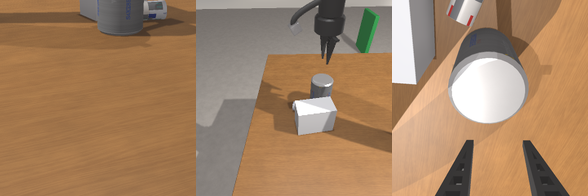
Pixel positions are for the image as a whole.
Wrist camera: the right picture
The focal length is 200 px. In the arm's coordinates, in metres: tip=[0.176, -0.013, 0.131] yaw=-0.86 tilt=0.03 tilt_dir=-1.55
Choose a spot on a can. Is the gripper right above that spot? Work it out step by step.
Can: at (487, 78)
Where the gripper would land: (493, 95)
Gap right in the image ≈ -0.005 m
Gap up in the image ≈ 0.017 m
Image right, in the arm's axes = (cos(yaw), sin(yaw)) = (cos(-0.86), sin(-0.86)) = (0.652, -0.758)
Image up, in the arm's axes = (-sin(yaw), cos(yaw)) = (0.758, 0.652)
Move = gap right · image right + gap up · image up = -0.005 · (0.652, -0.758) + 0.017 · (0.758, 0.652) = (0.010, 0.015) m
New position = tip + move = (0.176, -0.013) + (0.010, 0.015) = (0.186, 0.002) m
Distance to move = √(0.010² + 0.015²) = 0.018 m
Lined up (within 0.02 m)? 0.018 < 0.02, so yes
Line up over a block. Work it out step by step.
Block: at (395, 40)
Where the gripper would land: (493, 95)
Gap right in the image ≈ -0.084 m
Gap up in the image ≈ 0.045 m
Image right, in the arm's axes = (cos(yaw), sin(yaw)) = (cos(-0.86), sin(-0.86)) = (0.652, -0.758)
Image up, in the arm's axes = (-sin(yaw), cos(yaw)) = (0.758, 0.652)
Move = gap right · image right + gap up · image up = -0.084 · (0.652, -0.758) + 0.045 · (0.758, 0.652) = (-0.021, 0.093) m
New position = tip + move = (0.176, -0.013) + (-0.021, 0.093) = (0.155, 0.080) m
Distance to move = √((-0.021)² + 0.093²) = 0.095 m
Lined up before the move (within 0.02 m)? 0.095 ≥ 0.02, so no
